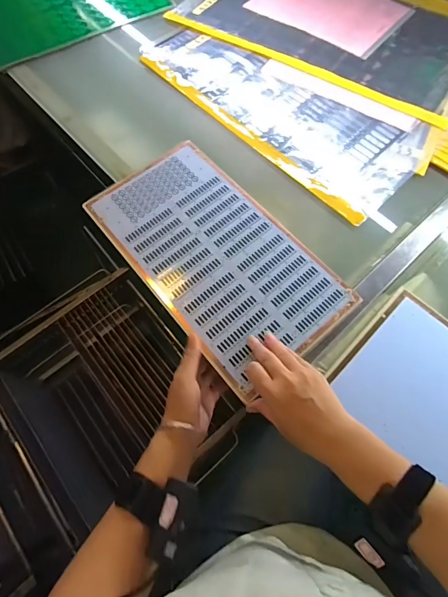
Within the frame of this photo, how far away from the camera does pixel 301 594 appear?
291 millimetres

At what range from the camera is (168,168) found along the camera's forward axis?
2.010 ft

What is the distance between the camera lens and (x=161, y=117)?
661 millimetres

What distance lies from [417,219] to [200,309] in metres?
0.372

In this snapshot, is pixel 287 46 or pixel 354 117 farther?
pixel 287 46

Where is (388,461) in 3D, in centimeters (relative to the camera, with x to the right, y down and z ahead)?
(15.4, 14.9, 38.5)

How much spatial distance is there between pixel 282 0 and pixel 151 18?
11.69 inches

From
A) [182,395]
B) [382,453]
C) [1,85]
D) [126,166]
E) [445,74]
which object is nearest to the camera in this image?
[382,453]

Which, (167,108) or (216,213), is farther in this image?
(167,108)

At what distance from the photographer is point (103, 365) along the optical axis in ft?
2.654

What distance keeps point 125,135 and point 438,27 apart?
0.669 metres

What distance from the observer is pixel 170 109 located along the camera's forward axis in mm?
668

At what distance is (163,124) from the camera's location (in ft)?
2.155

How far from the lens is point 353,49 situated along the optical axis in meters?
0.713

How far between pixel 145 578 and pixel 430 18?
40.86 inches

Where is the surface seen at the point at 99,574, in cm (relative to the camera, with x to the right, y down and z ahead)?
(-12.0, 25.6, 37.7)

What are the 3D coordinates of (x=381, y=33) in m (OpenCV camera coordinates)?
(0.317, -0.544, 0.722)

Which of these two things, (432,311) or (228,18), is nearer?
(432,311)

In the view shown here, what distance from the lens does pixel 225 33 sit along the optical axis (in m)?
0.731

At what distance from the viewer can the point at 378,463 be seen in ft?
1.262

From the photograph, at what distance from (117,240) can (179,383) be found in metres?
0.240

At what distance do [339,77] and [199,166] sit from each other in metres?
0.333

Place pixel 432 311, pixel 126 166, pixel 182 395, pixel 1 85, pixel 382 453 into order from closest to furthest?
pixel 382 453 < pixel 182 395 < pixel 432 311 < pixel 126 166 < pixel 1 85
